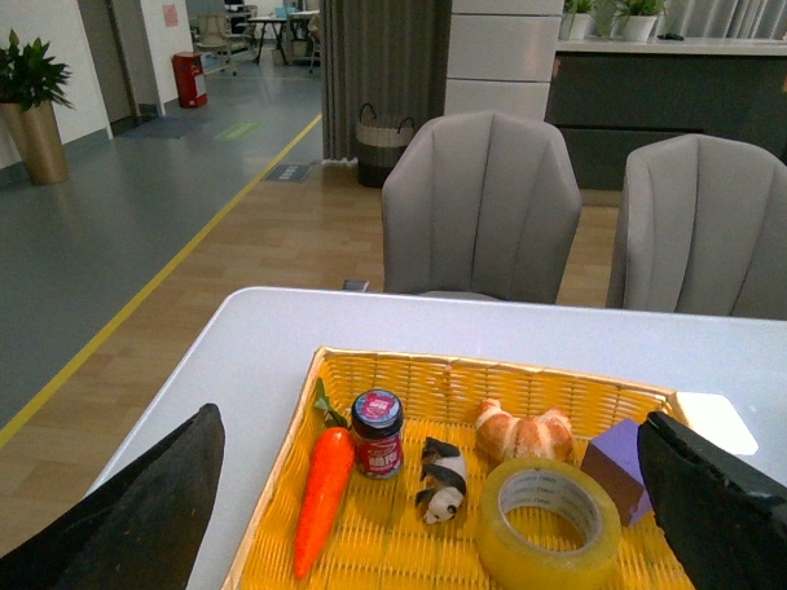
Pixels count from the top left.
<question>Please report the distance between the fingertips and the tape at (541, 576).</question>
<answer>roughly 34.2 centimetres</answer>
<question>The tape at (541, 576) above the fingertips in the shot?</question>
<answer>No.</answer>
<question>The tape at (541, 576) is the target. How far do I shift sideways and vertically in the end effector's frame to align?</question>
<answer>Move 11.1 centimetres to the right and 28.4 centimetres down.</answer>
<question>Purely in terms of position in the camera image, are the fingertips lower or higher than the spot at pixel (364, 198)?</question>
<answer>In the camera image, the fingertips appear lower than the spot at pixel (364, 198).</answer>
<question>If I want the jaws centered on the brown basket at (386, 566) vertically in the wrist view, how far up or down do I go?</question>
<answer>31.9 centimetres down relative to the gripper axis.</answer>
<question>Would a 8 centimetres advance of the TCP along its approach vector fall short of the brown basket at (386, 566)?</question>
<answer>Yes</answer>
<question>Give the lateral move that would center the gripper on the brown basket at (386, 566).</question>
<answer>It comes to 0.2 centimetres to the left.</answer>
